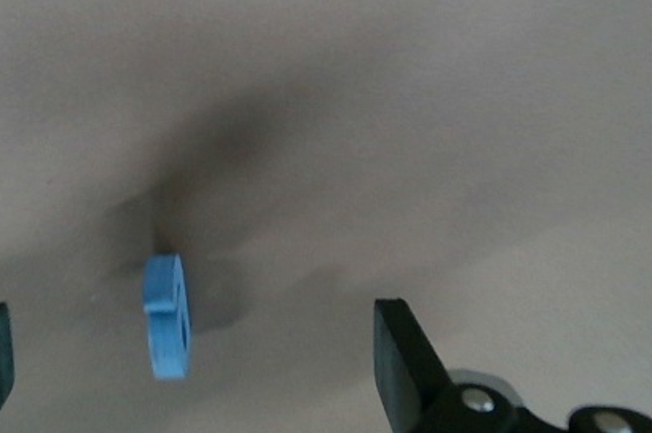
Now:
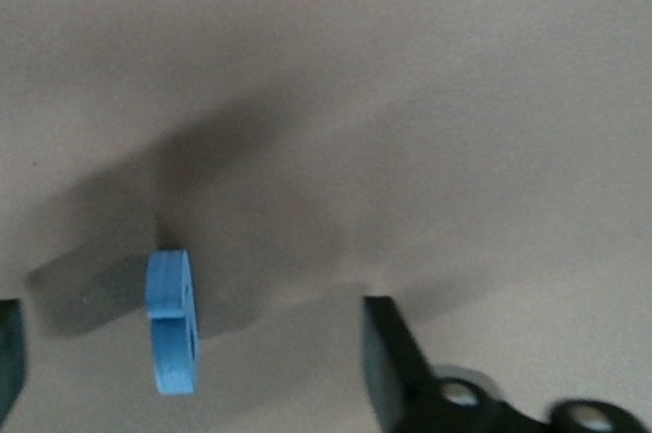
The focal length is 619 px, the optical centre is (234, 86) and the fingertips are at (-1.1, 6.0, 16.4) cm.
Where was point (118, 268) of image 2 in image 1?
[122, 269]
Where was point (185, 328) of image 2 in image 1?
[177, 320]
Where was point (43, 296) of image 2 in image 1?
[57, 297]
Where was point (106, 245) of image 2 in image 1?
[112, 249]
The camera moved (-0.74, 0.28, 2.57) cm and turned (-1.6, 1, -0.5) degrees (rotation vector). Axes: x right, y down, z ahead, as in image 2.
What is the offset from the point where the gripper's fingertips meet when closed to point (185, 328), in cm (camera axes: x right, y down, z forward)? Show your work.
Same point in image 1: (177, 320)
Lens distortion: small
Corrected for the turn = (177, 320) rotated by (1.6, -1, 0.5) degrees = (165, 300)
Parallax in y = 300 - 328 = -28 px
Pixels from centre = 300 - 86 = 214 px
Depth = (focal length · move down - pixels from centre · move ahead) / parallax = (619 · 0.28 - 214 · 2.57) / (-28) = (173.32 - 549.98) / (-28) = -376.66 / (-28) = 13.5 cm
Right of the camera = (x - centre x) · depth / focal length = (185 - 234) · 13.5 / 619 = -1.1 cm
Down from the camera = (y - centre y) · depth / focal length = (328 - 86) · 13.5 / 619 = 5.3 cm
Offset = (right, down, depth) - fingertips = (-1.1, 5.3, 13.5) - (-1.1, 6.0, 16.4) = (0.0, -0.7, -2.9) cm
Between the fingers? maybe
